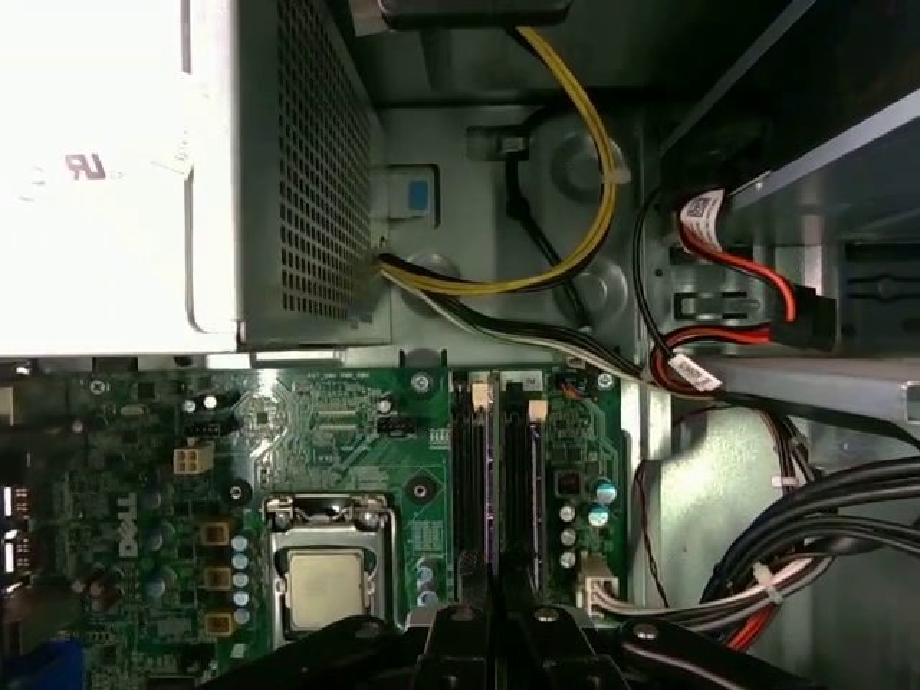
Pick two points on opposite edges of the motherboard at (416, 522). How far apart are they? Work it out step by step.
Physical size ≈ 24.3 cm
Edges: (28, 534), (626, 516)
Apparent size = sqrt((626 - 28)^2 + (534 - 516)^2) = 598 px
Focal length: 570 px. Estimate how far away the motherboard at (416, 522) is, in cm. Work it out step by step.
Distance from the camera = focal length * physical size / apparent size = 570 * 24.3 / 598 = 23.2 cm
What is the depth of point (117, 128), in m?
0.086
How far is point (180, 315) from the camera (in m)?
0.087
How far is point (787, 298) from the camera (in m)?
0.150
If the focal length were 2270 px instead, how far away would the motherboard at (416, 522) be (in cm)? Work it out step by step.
Distance from the camera = focal length * physical size / apparent size = 2270 * 24.3 / 598 = 92.2 cm
